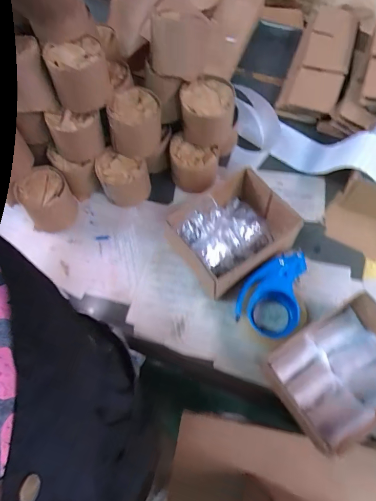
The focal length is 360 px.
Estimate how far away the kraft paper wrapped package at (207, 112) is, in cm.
65.4
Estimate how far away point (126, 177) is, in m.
0.657
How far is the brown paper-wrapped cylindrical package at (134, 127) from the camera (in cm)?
65.7
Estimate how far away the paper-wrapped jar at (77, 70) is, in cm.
59.5
